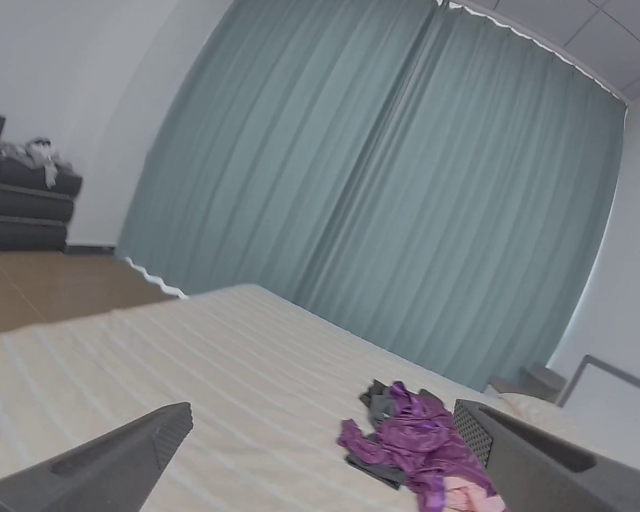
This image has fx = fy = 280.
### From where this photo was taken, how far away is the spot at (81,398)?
33.5 centimetres, roughly.

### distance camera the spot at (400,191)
Roughly 164.5 centimetres from the viewpoint.

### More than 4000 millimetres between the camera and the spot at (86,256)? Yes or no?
no

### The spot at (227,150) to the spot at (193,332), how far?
Somewhere around 146.6 centimetres.

